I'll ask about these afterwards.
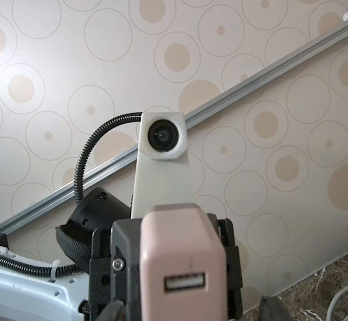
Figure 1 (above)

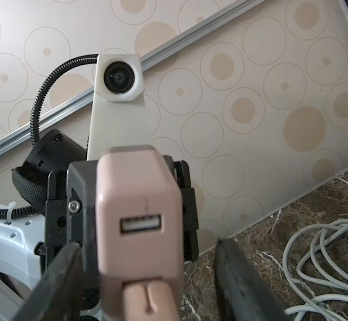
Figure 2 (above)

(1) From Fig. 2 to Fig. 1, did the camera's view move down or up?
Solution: up
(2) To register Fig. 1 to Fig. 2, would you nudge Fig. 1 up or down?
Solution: up
